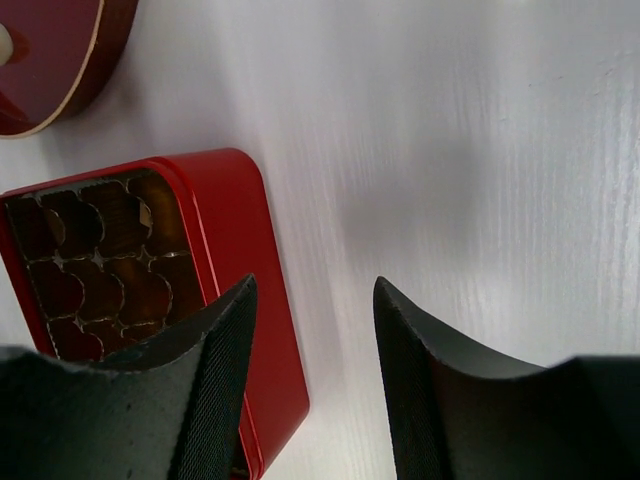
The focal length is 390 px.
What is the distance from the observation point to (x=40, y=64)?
27.7cm

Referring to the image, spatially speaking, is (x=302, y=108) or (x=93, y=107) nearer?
(x=302, y=108)

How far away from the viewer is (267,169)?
21.6 cm

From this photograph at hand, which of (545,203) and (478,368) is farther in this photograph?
(545,203)

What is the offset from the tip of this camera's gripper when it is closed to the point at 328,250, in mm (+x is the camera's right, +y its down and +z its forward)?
(7, -12, 63)

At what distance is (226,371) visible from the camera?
0.323 feet

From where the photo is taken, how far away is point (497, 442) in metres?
0.05

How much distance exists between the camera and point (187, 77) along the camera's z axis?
225mm

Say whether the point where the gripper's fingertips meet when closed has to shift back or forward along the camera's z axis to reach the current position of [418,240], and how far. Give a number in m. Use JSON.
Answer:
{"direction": "forward", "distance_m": 0.039}

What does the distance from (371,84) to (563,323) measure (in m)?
0.14

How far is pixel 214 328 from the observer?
3.71 inches

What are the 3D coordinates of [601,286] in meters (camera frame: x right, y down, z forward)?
(0.114, 0.019, 0.158)

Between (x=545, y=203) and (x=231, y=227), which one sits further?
(x=231, y=227)

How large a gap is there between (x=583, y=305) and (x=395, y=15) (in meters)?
0.15

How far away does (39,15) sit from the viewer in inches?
10.38

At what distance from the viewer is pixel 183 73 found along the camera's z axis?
225 mm

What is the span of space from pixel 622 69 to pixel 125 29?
246mm

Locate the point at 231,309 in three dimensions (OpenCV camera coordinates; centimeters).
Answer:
(-2.5, 1.9, 10.8)

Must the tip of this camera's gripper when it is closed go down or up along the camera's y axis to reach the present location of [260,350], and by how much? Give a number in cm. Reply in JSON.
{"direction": "down", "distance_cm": 4.1}

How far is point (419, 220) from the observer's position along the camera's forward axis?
185 millimetres

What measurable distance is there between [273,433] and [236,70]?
0.649 ft

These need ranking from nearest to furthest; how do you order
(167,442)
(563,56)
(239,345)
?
(167,442) → (239,345) → (563,56)

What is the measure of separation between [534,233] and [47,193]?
0.853ft

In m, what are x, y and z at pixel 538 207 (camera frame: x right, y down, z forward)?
(0.090, -0.013, 0.161)

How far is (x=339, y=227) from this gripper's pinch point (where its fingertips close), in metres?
0.06

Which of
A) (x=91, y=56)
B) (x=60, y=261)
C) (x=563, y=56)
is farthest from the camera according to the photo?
(x=60, y=261)

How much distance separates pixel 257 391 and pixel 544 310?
143 millimetres
